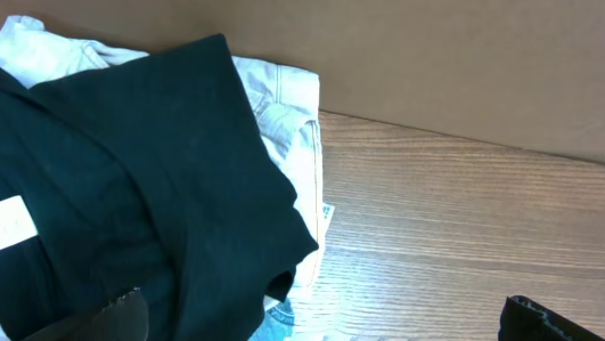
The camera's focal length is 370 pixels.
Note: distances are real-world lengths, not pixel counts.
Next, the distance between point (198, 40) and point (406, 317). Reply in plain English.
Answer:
The segment joining point (198, 40) and point (406, 317) has a length of 34.3 centimetres.
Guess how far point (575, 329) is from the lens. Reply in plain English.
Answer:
Along the camera's viewing axis, point (575, 329) is 6.8 centimetres out.
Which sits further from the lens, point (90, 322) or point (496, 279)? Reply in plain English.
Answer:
Comparing point (496, 279) with point (90, 322), the object at greater depth is point (496, 279).
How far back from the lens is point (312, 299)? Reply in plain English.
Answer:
Looking through the camera, point (312, 299) is about 38.3 centimetres away.
